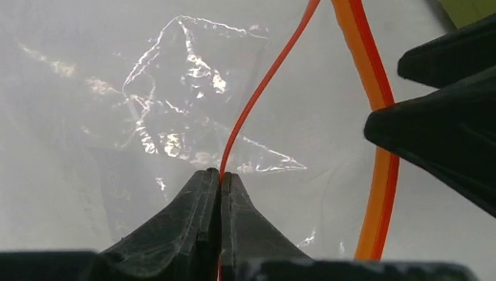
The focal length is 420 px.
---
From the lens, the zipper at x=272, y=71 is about 42.0cm away.
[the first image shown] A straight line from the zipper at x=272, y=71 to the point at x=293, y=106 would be 4.1cm long.
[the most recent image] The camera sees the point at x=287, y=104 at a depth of 42.0cm.
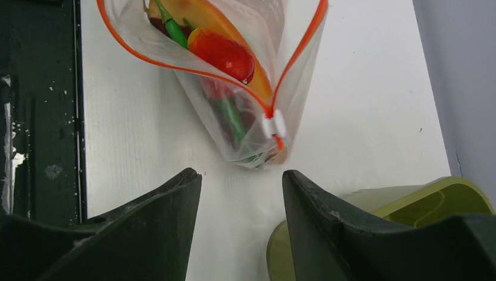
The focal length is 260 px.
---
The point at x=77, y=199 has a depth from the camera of 29.5cm.
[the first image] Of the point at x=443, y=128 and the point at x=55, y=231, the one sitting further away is the point at x=55, y=231.
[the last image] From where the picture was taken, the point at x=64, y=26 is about 31.8cm away.
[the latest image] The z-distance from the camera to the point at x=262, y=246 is 37.3cm.
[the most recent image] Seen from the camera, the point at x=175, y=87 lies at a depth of 36.2cm.
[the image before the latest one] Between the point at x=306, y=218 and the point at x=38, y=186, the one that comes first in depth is the point at x=38, y=186.
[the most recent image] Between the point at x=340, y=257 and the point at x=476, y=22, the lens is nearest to the point at x=340, y=257.
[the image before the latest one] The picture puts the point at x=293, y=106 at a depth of 42.1cm.
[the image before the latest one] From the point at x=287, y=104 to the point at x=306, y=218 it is 11.4cm.
